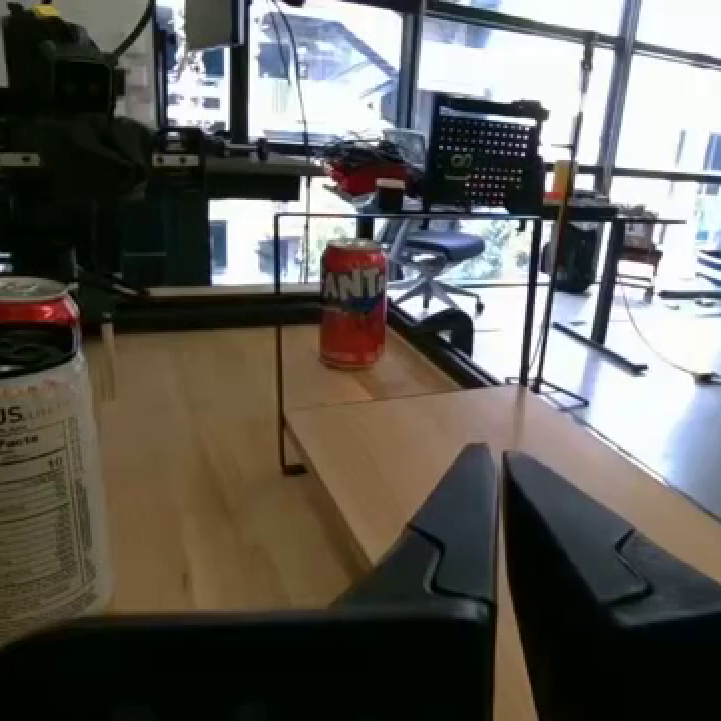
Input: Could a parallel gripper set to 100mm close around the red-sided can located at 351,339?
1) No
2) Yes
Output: 2
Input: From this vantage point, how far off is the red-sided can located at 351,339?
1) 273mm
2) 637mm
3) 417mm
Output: 2
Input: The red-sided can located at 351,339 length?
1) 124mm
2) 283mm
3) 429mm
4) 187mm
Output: 1
